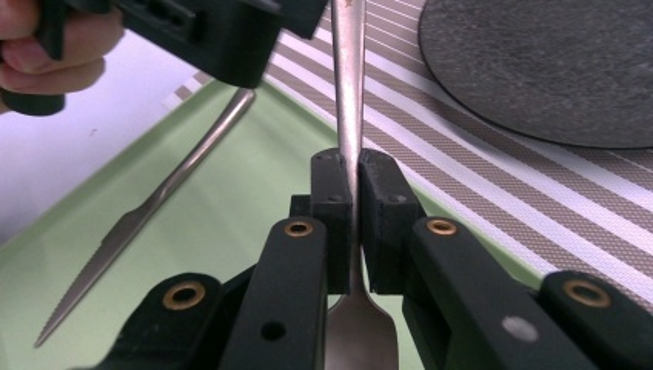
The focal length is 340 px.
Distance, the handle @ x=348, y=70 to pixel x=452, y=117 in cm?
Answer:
around 15.8 cm
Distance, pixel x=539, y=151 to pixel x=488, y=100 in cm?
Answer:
around 4.4 cm
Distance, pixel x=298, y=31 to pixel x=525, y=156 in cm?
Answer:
around 15.4 cm
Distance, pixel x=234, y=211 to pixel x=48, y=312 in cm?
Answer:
around 14.1 cm
